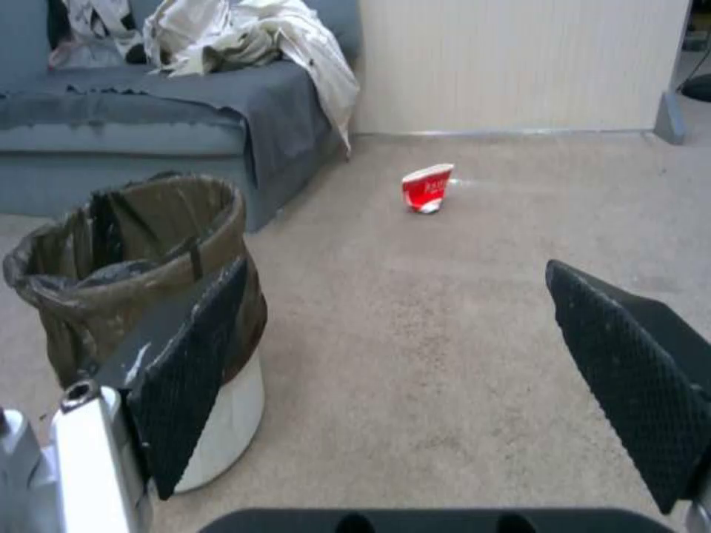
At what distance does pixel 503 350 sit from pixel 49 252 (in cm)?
62.3

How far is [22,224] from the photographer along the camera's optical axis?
3.886ft

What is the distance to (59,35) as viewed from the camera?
151.4 centimetres

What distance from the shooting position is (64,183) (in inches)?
44.10

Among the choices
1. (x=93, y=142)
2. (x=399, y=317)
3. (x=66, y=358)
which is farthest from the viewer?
(x=93, y=142)

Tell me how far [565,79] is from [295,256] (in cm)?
110.8

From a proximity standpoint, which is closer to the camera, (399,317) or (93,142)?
(399,317)

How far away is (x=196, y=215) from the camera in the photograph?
1.714ft

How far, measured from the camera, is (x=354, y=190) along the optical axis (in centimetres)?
113.4

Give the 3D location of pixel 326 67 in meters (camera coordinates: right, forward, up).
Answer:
(-0.095, 1.149, 0.485)

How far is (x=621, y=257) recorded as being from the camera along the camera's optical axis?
0.738m

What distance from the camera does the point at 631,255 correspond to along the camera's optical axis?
742 millimetres

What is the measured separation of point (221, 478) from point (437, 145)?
3.821 feet

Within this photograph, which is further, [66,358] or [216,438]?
[216,438]

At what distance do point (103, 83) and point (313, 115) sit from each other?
61.9 centimetres

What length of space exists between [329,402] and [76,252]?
36.5 cm

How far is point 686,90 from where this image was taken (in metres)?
1.596

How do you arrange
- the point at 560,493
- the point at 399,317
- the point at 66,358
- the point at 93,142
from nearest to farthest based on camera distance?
the point at 66,358 < the point at 560,493 < the point at 399,317 < the point at 93,142

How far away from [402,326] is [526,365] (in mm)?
203

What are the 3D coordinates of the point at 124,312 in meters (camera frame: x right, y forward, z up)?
(-0.205, 0.320, -0.027)

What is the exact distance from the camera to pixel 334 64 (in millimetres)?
1188

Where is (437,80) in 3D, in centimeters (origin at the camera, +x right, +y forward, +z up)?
(31.5, 141.1, 55.8)

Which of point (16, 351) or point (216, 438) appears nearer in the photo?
point (216, 438)
